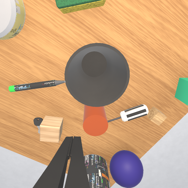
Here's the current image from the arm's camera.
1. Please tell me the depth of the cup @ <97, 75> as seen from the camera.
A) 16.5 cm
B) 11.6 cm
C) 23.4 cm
C
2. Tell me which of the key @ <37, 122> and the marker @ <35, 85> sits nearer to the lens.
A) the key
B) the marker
B
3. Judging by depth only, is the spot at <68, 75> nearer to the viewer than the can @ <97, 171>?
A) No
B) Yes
B
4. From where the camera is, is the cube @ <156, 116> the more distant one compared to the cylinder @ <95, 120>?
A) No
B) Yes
B
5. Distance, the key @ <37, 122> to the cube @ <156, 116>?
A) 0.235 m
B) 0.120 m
A
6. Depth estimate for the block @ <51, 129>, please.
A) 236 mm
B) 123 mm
A
